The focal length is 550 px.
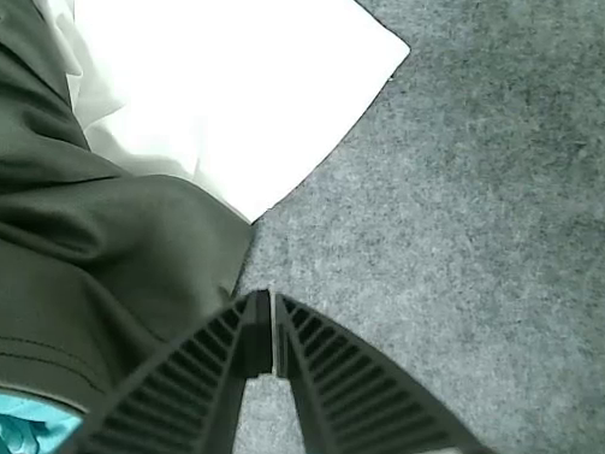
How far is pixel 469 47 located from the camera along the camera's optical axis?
0.755 ft

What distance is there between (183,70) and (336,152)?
0.251 feet

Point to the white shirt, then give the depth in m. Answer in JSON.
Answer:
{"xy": [233, 81], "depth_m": 0.239}

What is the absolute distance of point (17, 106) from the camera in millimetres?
218

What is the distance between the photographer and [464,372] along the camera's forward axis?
10.53 inches

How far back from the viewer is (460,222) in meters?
0.25

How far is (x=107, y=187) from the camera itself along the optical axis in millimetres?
231

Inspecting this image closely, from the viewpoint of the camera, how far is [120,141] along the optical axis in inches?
9.73

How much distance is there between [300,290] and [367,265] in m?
0.03

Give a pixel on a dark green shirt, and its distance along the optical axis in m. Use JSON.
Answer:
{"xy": [28, 237], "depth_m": 0.215}

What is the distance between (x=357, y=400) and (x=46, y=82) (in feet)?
0.66

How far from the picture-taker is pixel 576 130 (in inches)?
9.32

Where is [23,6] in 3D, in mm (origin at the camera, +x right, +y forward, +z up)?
(-117, 227, 92)

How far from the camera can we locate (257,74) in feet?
0.78

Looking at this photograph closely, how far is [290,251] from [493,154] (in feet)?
0.33

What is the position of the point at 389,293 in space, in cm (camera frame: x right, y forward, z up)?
(4.1, 25.9, -3.1)
